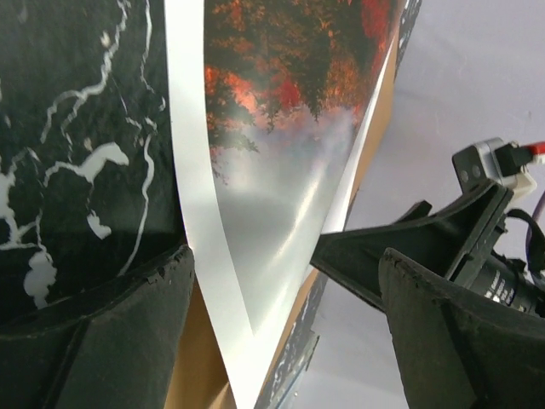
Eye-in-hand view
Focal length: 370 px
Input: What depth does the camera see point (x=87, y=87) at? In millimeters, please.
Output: Approximately 91 mm
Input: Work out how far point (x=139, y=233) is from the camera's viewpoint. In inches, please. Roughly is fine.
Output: Approximately 5 in
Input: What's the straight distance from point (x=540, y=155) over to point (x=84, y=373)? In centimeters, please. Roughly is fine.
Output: Approximately 30 cm
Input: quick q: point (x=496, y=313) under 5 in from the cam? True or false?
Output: True
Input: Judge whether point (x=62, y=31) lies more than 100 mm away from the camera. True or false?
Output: False
